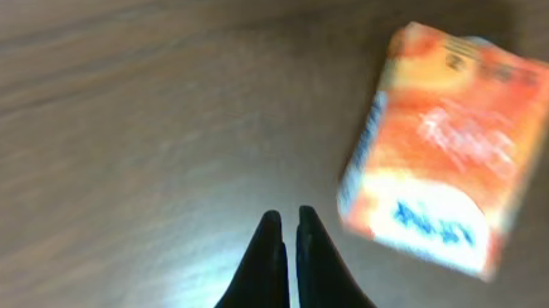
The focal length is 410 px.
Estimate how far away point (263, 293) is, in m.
0.059
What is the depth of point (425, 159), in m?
0.134
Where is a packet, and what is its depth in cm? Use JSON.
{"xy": [439, 169], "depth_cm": 13.3}
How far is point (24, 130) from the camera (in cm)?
17.5
